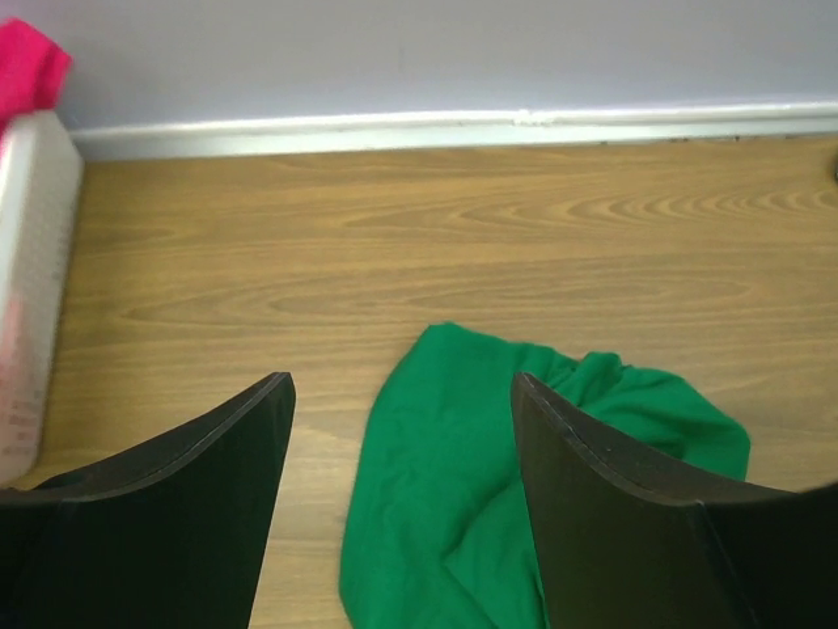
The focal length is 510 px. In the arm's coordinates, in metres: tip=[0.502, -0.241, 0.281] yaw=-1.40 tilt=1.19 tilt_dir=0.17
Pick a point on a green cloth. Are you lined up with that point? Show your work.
Green cloth: at (437, 543)
Spot straight below the gripper: (413, 446)
Offset right in the image ≈ 0.017 m
Offset up in the image ≈ -0.066 m
Image right, in the arm's axes = (cos(yaw), sin(yaw)) = (cos(-1.40), sin(-1.40)) = (0.170, -0.985)
Image up, in the arm's axes = (-sin(yaw), cos(yaw)) = (0.985, 0.170)
Move = offset right · image right + offset up · image up = 0.017 · (0.170, -0.985) + (-0.066) · (0.985, 0.170) = (-0.062, -0.028) m
Goal = tip + move = (0.502, -0.241) + (-0.062, -0.028) = (0.440, -0.269) m
Distance to move = √((-0.062)² + (-0.028)²) = 0.068 m
Lined up (within 0.02 m)? 0.068 ≥ 0.02, so no
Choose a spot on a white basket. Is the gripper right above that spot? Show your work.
White basket: at (42, 164)
Spot straight below the gripper: (413, 446)
Offset right in the image ≈ -0.263 m
Offset up in the image ≈ 0.191 m
Image right, in the arm's axes = (cos(yaw), sin(yaw)) = (cos(-1.40), sin(-1.40)) = (0.170, -0.985)
Image up, in the arm's axes = (-sin(yaw), cos(yaw)) = (0.985, 0.170)
Move = offset right · image right + offset up · image up = -0.263 · (0.170, -0.985) + 0.191 · (0.985, 0.170) = (0.143, 0.292) m
Goal = tip + move = (0.502, -0.241) + (0.143, 0.292) = (0.645, 0.051) m
Distance to move = √(0.143² + 0.292²) = 0.325 m
Lined up (within 0.02 m)? 0.325 ≥ 0.02, so no
